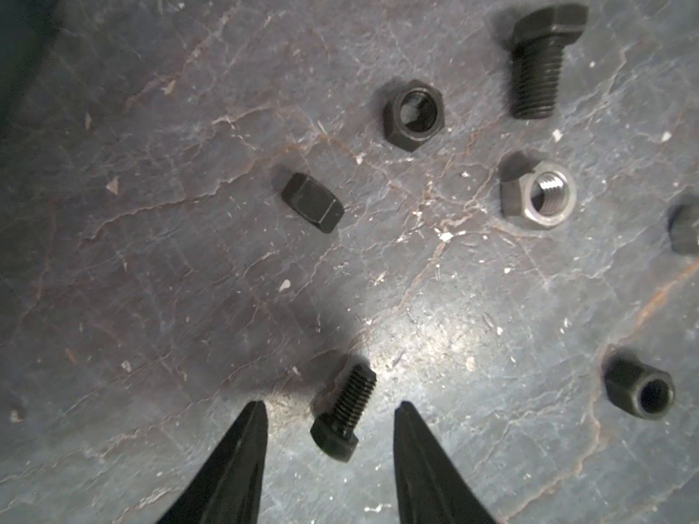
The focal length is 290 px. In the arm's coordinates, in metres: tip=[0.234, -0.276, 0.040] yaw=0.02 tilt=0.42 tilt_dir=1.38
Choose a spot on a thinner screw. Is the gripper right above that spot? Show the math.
Thinner screw: at (332, 432)
Going straight down, the gripper lands at: (317, 375)
Gap right in the image ≈ 0.005 m
Gap up in the image ≈ -0.014 m
Image right, in the arm's axes = (cos(yaw), sin(yaw)) = (cos(0.02), sin(0.02)) = (1.000, 0.020)
Image up, in the arm's axes = (-sin(yaw), cos(yaw)) = (-0.020, 1.000)
Move = gap right × image right + gap up × image up = 0.005 × (1.000, 0.020) + (-0.014) × (-0.020, 1.000) = (0.005, -0.014) m
Target = tip + move = (0.234, -0.276) + (0.005, -0.014) = (0.239, -0.290) m
Distance to move = √(0.005² + (-0.014)²) = 0.015 m
Lined up (within 0.02 m)? 0.015 < 0.02, so yes
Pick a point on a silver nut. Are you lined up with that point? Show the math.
Silver nut: at (538, 197)
Going straight down, the gripper lands at: (317, 375)
Gap right in the image ≈ 0.097 m
Gap up in the image ≈ 0.071 m
Image right, in the arm's axes = (cos(yaw), sin(yaw)) = (cos(0.02), sin(0.02)) = (1.000, 0.020)
Image up, in the arm's axes = (-sin(yaw), cos(yaw)) = (-0.020, 1.000)
Move = gap right × image right + gap up × image up = 0.097 × (1.000, 0.020) + 0.071 × (-0.020, 1.000) = (0.096, 0.073) m
Target = tip + move = (0.234, -0.276) + (0.096, 0.073) = (0.330, -0.203) m
Distance to move = √(0.096² + 0.073²) = 0.121 m
Lined up (within 0.02 m)? 0.121 ≥ 0.02, so no
